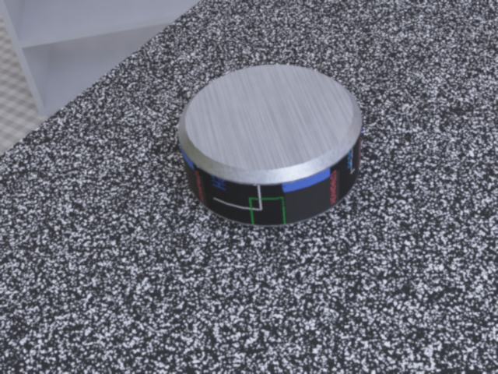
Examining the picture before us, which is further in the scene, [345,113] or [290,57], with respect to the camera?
[290,57]

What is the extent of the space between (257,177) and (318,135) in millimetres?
35

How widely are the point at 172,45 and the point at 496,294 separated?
0.819ft

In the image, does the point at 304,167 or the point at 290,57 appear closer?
the point at 304,167

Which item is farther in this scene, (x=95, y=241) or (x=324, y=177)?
(x=95, y=241)

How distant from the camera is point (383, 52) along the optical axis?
0.39 meters

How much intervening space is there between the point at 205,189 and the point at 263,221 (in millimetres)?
30

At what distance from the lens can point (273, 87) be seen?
1.043 ft

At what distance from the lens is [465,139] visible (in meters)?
0.33

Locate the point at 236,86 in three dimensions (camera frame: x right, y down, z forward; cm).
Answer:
(-0.6, -4.8, 32.1)

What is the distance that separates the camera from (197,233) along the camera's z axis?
303 mm

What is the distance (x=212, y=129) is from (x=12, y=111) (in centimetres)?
138.8

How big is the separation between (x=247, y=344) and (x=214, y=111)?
10.9 centimetres

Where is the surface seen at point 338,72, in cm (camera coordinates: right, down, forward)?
(5.2, -6.5, 38.2)

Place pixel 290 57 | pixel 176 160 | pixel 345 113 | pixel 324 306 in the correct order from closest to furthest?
pixel 324 306 → pixel 345 113 → pixel 176 160 → pixel 290 57

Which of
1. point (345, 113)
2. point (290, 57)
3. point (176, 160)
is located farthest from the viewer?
point (290, 57)

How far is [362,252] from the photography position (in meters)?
0.29

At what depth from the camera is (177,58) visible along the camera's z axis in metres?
0.41

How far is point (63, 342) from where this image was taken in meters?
0.27

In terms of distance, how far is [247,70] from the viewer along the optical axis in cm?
33.0

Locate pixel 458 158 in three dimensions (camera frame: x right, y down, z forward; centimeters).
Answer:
(10.2, -1.4, 32.3)

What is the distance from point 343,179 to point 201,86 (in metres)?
0.12

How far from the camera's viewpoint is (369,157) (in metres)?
0.33
